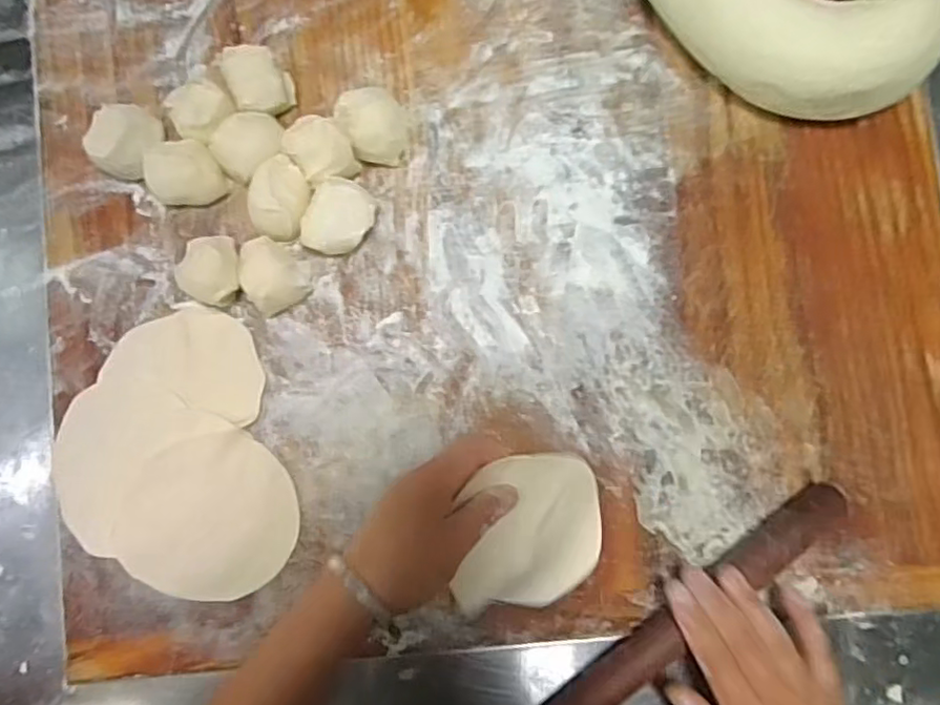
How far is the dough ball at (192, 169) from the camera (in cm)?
45.5
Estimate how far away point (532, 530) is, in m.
0.403
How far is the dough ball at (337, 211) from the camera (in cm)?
45.0
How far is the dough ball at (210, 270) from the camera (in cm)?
44.7
